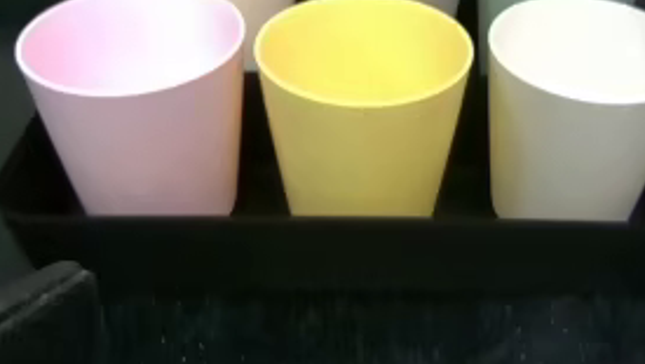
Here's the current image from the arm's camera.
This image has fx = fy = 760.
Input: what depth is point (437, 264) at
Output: 27.7 cm.
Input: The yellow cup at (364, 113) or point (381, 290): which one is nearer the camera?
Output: The yellow cup at (364, 113).
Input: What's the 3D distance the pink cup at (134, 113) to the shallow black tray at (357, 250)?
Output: 8.8 cm.
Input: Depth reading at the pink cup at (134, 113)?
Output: 25.1 cm.
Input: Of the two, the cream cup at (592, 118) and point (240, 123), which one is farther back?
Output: Point (240, 123).
